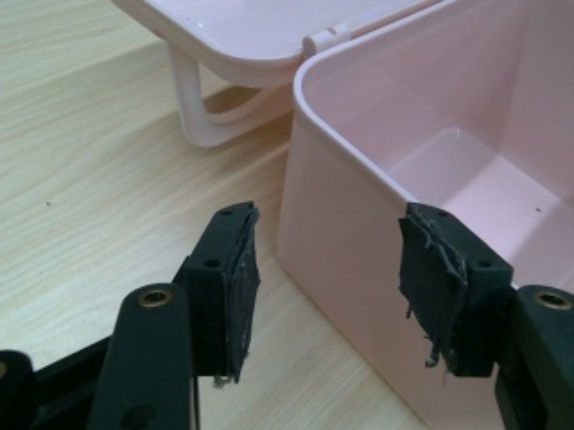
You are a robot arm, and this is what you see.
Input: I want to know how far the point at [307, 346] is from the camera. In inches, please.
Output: That's 8.4 inches.
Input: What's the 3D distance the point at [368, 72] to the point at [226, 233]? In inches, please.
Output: About 5.1 inches, straight-line.
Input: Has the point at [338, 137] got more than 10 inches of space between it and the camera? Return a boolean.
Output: False
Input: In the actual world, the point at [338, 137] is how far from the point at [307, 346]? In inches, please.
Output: They're about 5.2 inches apart.
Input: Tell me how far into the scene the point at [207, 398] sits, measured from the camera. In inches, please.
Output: 7.7 inches.
